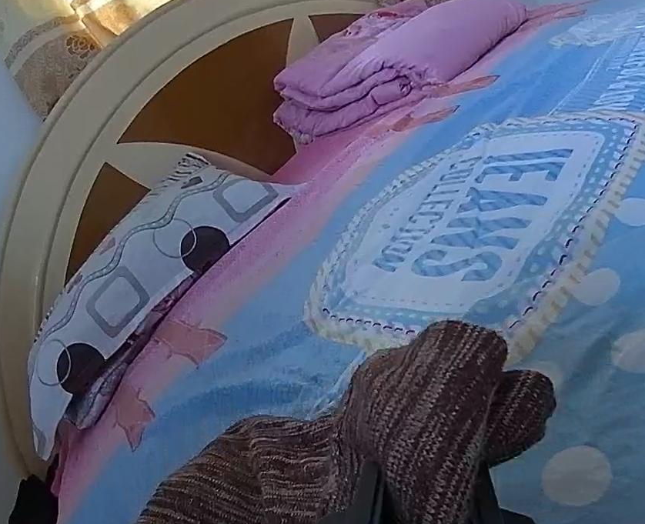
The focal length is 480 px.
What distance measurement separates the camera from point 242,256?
691mm

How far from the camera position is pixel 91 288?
2.190 ft

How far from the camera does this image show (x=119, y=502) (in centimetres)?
38.1

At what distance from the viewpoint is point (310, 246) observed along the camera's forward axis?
1.816 ft

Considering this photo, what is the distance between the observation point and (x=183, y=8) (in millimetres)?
1021

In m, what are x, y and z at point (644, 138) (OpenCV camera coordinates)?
(0.250, -0.114, 0.310)

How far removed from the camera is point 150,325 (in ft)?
2.289

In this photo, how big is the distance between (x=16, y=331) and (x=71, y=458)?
1.443 feet

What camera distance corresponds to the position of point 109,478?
43.6cm

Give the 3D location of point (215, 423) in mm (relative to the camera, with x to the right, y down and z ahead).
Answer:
(-93, 131, 374)

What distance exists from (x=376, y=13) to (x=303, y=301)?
1046 millimetres

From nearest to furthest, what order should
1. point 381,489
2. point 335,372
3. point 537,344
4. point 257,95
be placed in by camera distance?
point 381,489
point 537,344
point 335,372
point 257,95

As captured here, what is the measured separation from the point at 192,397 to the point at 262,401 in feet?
0.396

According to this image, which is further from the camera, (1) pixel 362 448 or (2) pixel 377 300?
(2) pixel 377 300

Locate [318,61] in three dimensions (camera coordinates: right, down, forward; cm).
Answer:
(-2.9, -48.6, 107.5)

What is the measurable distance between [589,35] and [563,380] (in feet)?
2.270

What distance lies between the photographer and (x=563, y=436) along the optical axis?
0.177 m

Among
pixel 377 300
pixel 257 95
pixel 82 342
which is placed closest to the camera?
pixel 377 300

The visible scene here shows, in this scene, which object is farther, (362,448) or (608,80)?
(608,80)

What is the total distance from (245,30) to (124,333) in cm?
83.5

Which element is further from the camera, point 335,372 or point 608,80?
point 608,80

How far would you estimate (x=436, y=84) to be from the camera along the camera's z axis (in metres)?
0.835

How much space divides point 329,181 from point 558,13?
774 millimetres
